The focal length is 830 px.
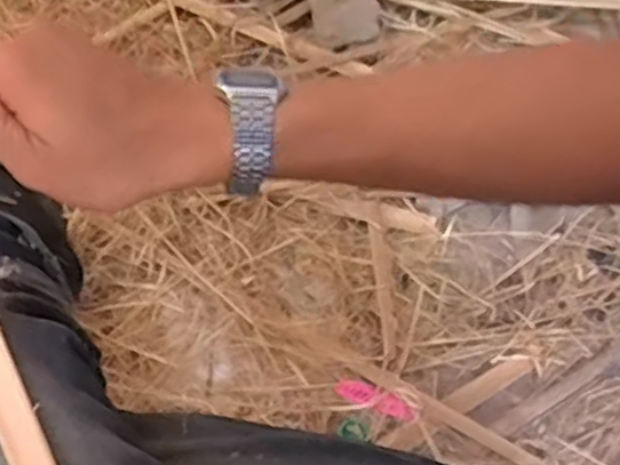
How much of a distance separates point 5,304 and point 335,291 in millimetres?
587

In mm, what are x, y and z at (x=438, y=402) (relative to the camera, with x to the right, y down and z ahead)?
(140, 185, 908)

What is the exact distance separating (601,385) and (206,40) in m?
0.627

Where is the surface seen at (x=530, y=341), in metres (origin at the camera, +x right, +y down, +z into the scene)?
(0.248, 0.123, 0.955)

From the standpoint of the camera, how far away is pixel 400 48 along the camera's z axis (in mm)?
1108

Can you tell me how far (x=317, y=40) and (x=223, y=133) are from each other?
2.327ft

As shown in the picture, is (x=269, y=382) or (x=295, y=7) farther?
(x=295, y=7)

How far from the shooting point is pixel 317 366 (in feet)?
3.000

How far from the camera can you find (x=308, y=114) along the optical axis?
1.292ft

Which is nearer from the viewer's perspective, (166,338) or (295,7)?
(166,338)

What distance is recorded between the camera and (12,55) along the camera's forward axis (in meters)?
0.365

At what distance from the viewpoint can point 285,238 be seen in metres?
0.975

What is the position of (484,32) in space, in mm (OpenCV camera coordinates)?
(228, -262, 1128)

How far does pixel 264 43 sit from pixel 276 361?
40.9cm

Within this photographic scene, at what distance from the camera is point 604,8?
113.0 centimetres

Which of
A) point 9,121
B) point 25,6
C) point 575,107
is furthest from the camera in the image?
point 25,6

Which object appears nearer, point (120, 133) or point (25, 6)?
point (120, 133)

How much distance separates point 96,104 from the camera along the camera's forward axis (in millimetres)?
370

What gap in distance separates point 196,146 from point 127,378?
21.79 inches

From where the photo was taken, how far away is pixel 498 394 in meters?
0.926

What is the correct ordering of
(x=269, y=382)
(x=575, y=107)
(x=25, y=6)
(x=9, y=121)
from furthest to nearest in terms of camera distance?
(x=25, y=6), (x=269, y=382), (x=575, y=107), (x=9, y=121)

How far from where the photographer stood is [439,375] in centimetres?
92.5

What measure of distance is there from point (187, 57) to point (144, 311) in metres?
0.338
